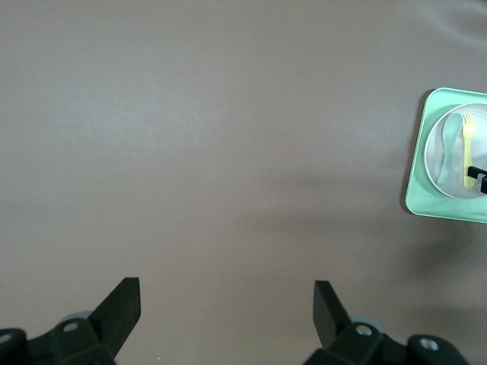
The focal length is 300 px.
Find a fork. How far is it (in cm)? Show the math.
Position in the image: (469, 123)
Opposite edges: (468, 112), (470, 188)
Apparent size = √((470 - 468)² + (188 - 112)²) = 76 px
Real size ≈ 16.0 cm
Distance = focal length · real size / apparent size = 300 · 16.0 / 76 = 63.2 cm
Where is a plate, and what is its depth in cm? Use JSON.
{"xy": [453, 189], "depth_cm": 62.7}
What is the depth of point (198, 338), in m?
0.645
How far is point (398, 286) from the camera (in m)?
0.652
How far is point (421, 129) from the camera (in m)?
0.611
